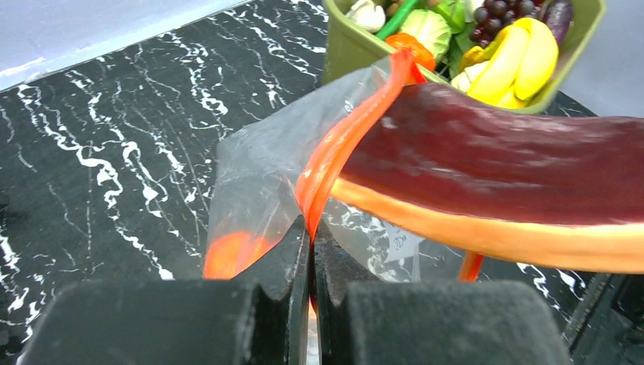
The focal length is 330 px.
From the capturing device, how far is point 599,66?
58.5cm

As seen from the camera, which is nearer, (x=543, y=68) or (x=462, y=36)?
(x=543, y=68)

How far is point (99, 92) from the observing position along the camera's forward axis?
458mm

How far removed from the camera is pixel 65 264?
0.339 metres

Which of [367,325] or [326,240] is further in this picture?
[326,240]

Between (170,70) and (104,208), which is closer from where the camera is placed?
(104,208)

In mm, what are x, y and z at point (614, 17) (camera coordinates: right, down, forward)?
(501, -281, 545)

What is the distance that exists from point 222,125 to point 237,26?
0.224 metres

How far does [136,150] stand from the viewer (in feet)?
1.375

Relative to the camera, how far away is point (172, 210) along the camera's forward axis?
38.7 centimetres

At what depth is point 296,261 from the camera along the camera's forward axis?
95mm

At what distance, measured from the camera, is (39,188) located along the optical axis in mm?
376

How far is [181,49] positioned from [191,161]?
0.728 ft

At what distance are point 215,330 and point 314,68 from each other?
554 mm

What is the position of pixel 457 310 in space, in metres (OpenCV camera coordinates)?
(0.014, 0.013, 0.033)

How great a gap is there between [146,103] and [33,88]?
150 millimetres

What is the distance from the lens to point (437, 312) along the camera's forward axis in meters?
0.033

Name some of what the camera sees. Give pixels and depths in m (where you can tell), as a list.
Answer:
- red-orange zipper [342,138]: 0.132 m
- bag [258,166]
- slice [494,175]
